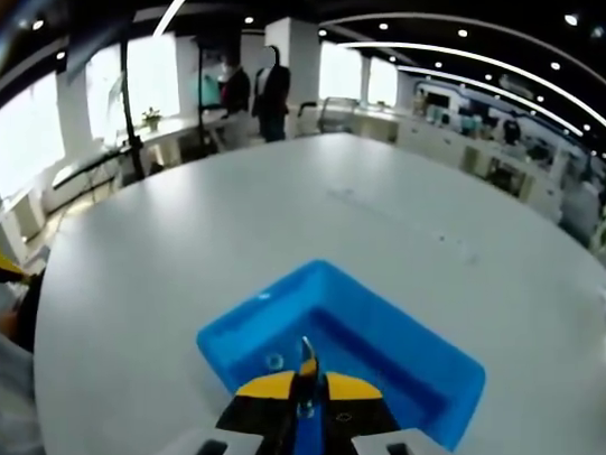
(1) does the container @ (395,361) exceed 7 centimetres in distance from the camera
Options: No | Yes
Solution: Yes
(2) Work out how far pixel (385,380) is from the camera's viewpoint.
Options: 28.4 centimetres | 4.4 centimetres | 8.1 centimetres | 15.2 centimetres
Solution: 15.2 centimetres
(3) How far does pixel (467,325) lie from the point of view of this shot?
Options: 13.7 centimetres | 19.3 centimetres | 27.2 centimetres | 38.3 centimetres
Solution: 19.3 centimetres
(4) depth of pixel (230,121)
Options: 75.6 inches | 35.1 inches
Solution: 75.6 inches
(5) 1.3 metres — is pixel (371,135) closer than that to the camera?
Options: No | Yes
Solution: No
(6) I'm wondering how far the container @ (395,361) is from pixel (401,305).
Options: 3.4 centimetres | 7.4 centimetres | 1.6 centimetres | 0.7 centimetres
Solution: 7.4 centimetres
